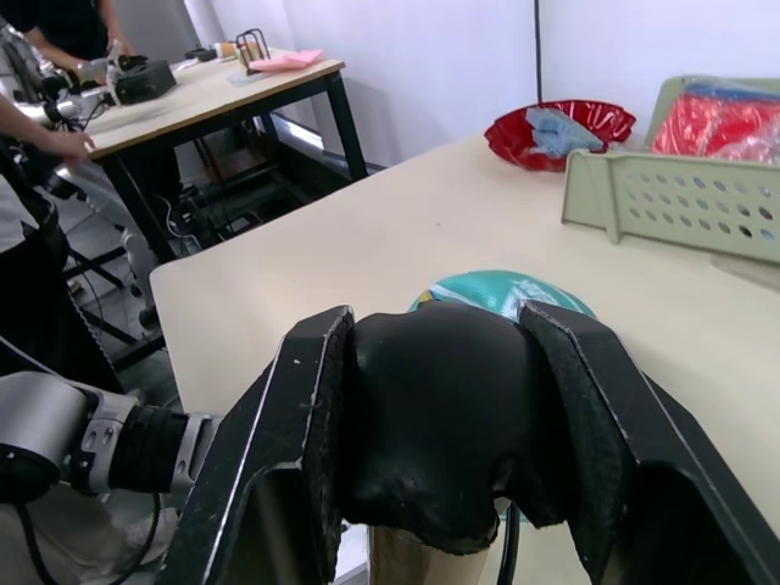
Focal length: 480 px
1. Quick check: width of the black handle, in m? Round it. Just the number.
0.03
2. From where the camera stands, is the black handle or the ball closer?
black handle
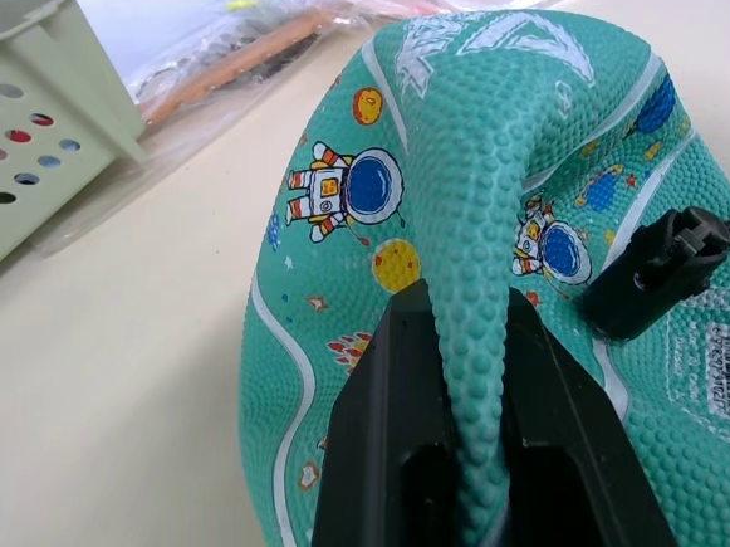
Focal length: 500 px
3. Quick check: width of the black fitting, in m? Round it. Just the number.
0.02
